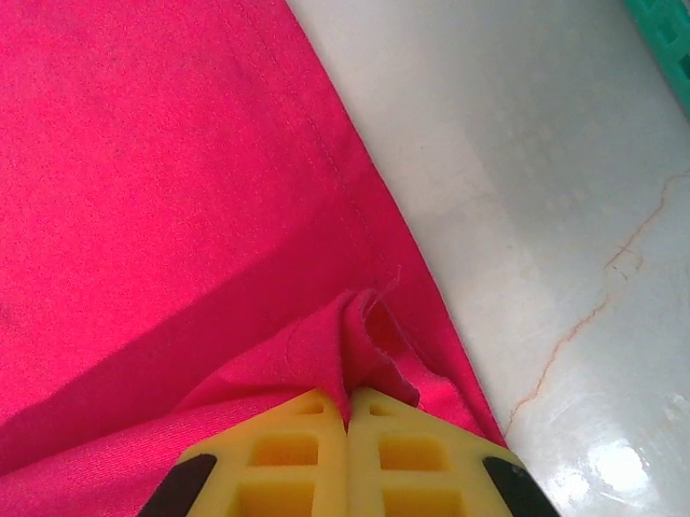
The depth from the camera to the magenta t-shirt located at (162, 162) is 15.7 cm.
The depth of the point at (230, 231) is 15.3 cm.
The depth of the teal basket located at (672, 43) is 11.0 cm.
